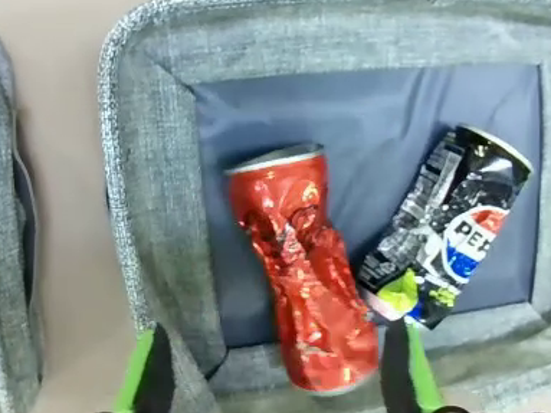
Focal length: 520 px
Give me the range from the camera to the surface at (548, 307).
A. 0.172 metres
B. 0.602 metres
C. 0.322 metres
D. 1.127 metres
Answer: C
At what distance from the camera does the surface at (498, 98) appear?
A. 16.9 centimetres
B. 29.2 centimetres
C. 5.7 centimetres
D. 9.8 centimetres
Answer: B
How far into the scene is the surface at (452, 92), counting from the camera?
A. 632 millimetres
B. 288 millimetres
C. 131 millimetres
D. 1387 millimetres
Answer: B
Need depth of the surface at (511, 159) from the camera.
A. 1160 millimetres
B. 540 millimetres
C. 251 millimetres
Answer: C
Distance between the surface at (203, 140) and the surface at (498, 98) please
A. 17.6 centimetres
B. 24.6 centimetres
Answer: A
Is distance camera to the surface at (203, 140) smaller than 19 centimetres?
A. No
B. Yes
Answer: A
